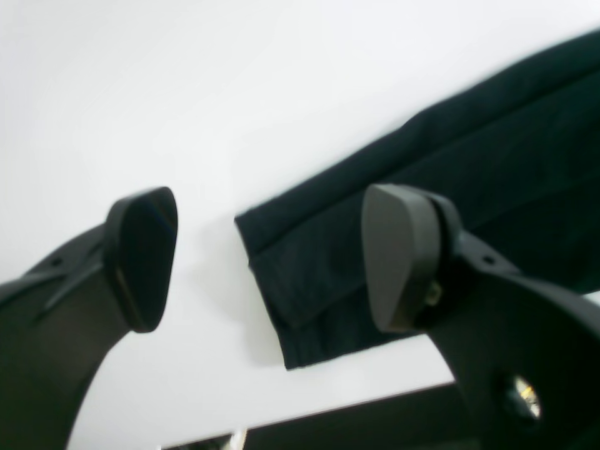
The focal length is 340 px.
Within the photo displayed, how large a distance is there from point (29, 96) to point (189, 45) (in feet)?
0.43

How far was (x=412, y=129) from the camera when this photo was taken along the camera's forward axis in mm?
243

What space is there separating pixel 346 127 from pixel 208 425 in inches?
10.81

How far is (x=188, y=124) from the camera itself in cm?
25.0

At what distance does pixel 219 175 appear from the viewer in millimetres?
255

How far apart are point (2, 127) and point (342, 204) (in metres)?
0.27

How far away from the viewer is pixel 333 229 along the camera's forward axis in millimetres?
254

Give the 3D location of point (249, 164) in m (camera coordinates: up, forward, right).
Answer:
(0.045, 0.252, -0.038)

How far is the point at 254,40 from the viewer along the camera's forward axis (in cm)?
23.7

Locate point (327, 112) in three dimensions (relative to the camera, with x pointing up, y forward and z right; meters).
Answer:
(0.080, 0.244, 0.019)

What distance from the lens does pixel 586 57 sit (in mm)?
233

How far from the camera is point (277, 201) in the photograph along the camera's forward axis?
0.838 ft

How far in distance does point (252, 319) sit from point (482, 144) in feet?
0.70

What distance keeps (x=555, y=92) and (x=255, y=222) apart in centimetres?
22.3

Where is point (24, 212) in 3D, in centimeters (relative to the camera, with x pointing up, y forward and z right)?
(1.0, 25.9, -22.2)

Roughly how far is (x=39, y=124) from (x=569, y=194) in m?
0.39

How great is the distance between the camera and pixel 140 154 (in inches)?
9.98

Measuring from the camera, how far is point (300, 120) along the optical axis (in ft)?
0.81
